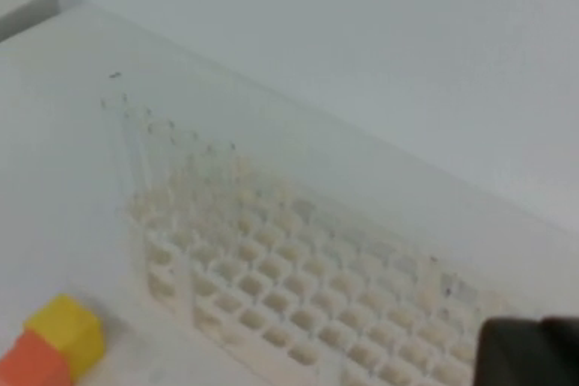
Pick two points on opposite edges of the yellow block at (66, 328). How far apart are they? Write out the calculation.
Real size ≈ 4.3 cm
Edge pixels: (46, 307), (97, 361)
Size in pixels = sqrt((97 - 46)^2 + (361 - 307)^2) = 74 px
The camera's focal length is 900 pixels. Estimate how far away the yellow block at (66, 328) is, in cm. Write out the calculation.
Depth = focal length * real size / size in pixels = 900 * 4.3 / 74 = 52.3 cm
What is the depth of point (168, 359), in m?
0.523
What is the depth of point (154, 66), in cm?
77.5
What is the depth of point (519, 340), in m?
0.105
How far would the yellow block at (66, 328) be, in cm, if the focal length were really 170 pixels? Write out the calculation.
Depth = focal length * real size / size in pixels = 170 * 4.3 / 74 = 9.9 cm
